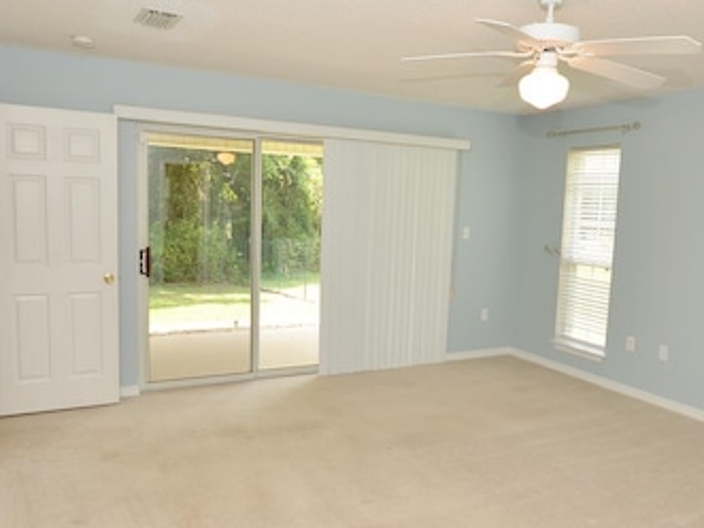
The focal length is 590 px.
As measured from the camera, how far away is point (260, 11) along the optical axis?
119 inches

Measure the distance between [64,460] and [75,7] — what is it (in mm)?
2460

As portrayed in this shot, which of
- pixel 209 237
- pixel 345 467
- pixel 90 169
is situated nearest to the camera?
pixel 345 467

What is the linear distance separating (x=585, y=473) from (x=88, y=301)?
3.41 metres

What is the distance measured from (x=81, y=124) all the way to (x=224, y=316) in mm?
2099

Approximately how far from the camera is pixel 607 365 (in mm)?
5154

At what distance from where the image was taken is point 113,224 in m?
4.11

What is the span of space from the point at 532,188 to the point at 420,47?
2806 mm

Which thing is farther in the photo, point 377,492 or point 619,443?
point 619,443

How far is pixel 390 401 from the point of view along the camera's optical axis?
4.57m

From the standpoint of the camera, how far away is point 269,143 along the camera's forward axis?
4.92 m

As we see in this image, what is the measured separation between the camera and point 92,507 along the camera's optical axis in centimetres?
284

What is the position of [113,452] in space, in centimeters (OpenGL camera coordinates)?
(-140, -111, -345)

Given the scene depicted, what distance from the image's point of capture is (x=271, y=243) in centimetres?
512

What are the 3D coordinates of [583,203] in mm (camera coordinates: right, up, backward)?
(2149, 559, -5440)

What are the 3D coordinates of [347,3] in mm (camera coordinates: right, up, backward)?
(-19, 1264, -2858)

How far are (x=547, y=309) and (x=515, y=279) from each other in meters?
0.52

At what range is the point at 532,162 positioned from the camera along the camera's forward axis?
593 centimetres

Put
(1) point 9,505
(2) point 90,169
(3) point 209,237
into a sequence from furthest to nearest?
1. (3) point 209,237
2. (2) point 90,169
3. (1) point 9,505

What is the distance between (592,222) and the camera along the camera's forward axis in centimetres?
535

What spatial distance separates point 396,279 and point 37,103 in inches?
125

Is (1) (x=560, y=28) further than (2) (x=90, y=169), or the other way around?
(2) (x=90, y=169)
